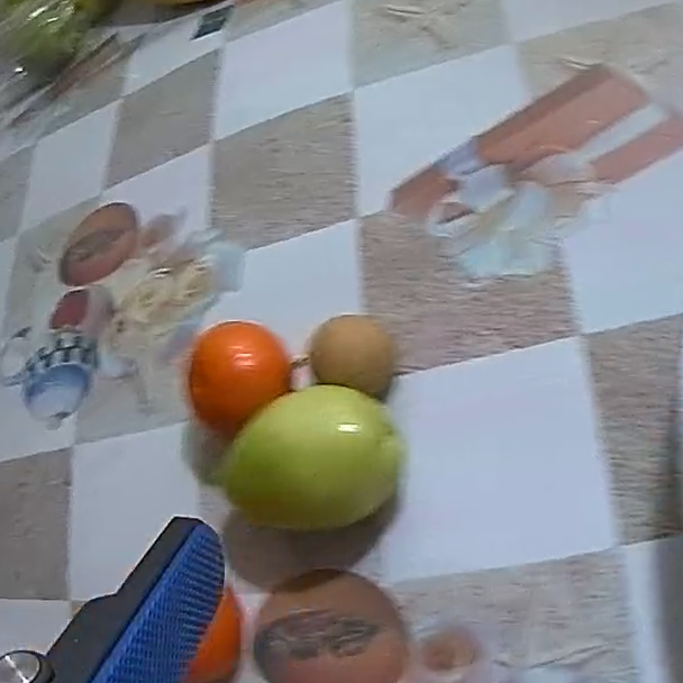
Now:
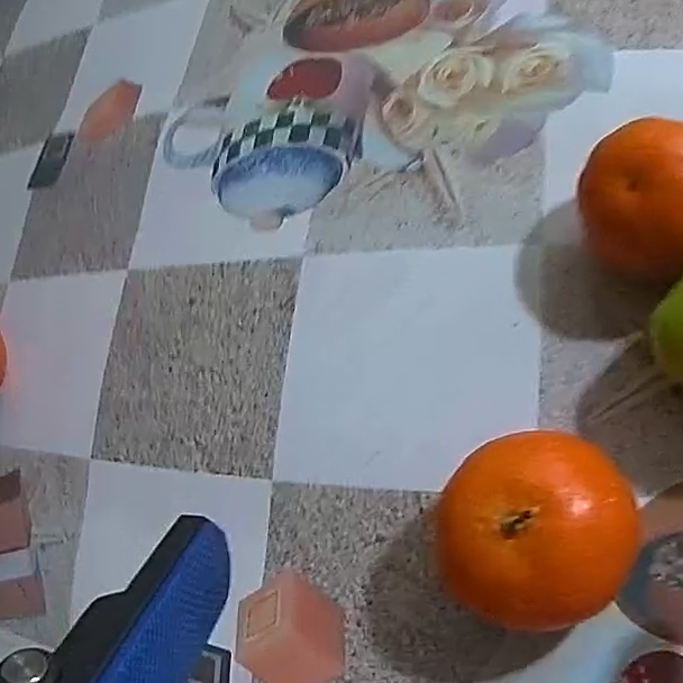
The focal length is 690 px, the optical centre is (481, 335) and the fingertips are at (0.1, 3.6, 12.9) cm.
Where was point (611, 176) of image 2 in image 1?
[192, 377]
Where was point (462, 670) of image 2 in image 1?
out of view
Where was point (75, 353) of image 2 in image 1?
out of view
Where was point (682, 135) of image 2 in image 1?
[239, 334]
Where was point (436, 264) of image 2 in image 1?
[140, 443]
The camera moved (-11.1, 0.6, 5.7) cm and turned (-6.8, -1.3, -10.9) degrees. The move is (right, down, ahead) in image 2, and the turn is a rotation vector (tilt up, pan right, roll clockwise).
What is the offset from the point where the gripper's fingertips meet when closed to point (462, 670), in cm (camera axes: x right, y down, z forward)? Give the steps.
Match in image 1: out of view, so can't triangulate
Depth ≈ 14.3 cm
Right of the camera ≈ -0.4 cm
Down from the camera ≈ 7.5 cm
From the fingertips = (right, down, depth) − fingertips = (-0.4, 7.5, 14.3) − (0.1, 3.6, 12.9) = (-0.5, 3.9, 1.4) cm
Would closing now pinch that exact spot? no
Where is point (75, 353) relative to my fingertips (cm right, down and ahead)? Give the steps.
Match in image 1: out of view, so can't triangulate
Depth ≈ 19.8 cm
Right of the camera ≈ -13.3 cm
Down from the camera ≈ 0.6 cm
From the fingertips = (right, down, depth) − fingertips = (-13.3, 0.6, 19.8) − (0.1, 3.6, 12.9) = (-13.4, -3.0, 6.9) cm
Would closing now pinch that exact spot? no
